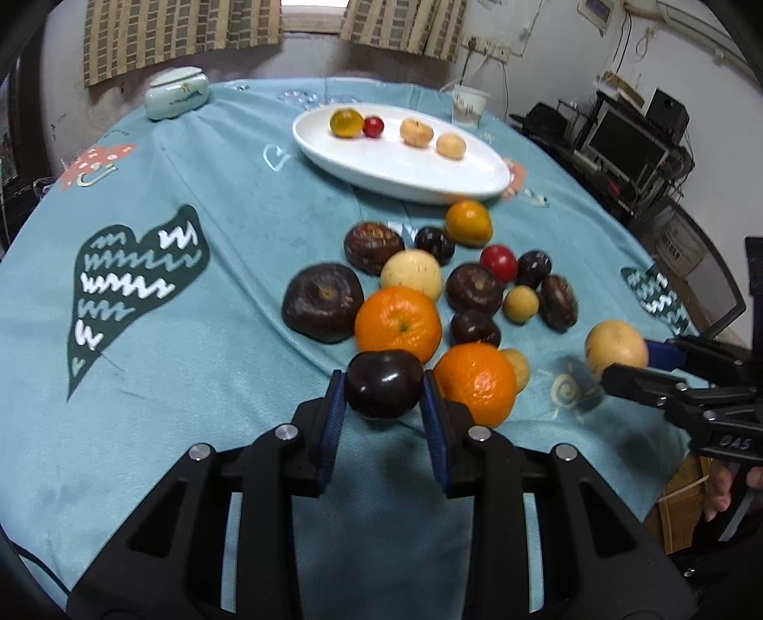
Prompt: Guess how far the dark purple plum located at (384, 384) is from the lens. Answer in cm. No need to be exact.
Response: 11 centimetres.

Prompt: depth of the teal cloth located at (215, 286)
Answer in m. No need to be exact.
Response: 0.16 metres.

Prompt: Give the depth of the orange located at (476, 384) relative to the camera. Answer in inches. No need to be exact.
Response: 5 inches.

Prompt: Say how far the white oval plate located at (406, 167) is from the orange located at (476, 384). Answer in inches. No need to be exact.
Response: 10 inches.

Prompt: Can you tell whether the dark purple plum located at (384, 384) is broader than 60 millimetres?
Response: No.

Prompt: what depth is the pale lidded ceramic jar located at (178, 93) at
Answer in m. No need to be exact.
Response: 0.32 metres.

